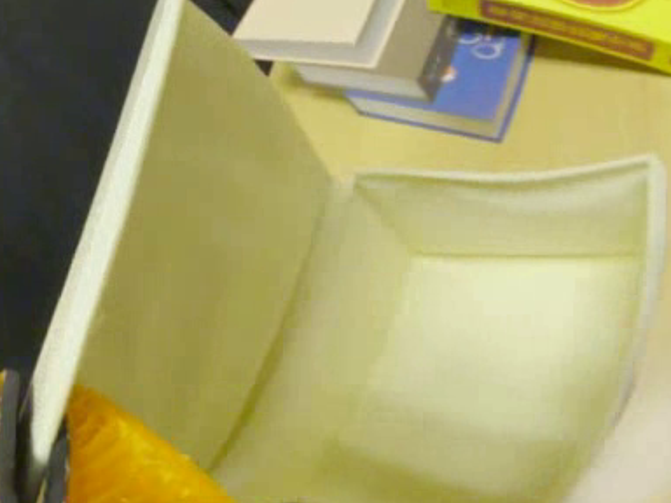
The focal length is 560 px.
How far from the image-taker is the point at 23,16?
2.152 feet

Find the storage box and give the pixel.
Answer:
(617, 259)

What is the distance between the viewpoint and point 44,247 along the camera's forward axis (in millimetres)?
844

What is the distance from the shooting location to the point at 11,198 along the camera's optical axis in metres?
0.767

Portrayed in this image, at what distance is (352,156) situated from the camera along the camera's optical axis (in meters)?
0.595

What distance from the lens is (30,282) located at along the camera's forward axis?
85.5cm

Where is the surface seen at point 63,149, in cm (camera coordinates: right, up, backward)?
(-42.4, 18.2, -79.2)

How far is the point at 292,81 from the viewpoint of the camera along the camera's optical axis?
0.699 metres

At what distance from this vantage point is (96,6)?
0.731 metres

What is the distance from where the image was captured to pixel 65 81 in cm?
74.6

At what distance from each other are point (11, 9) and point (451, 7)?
62.2 centimetres

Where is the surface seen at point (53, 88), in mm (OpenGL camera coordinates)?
(-420, 283, -736)
